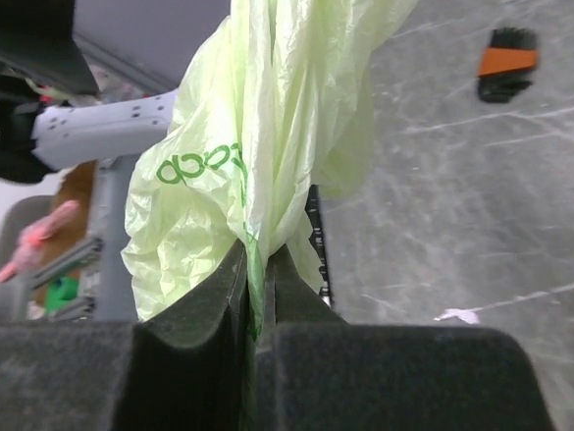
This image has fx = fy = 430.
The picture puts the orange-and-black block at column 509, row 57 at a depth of 40 centimeters.
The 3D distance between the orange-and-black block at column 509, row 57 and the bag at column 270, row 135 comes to 37 centimeters.
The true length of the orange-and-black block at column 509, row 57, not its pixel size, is 8 centimeters.
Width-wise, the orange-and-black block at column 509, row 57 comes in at 4 centimeters.
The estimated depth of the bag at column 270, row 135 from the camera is 12 centimeters.
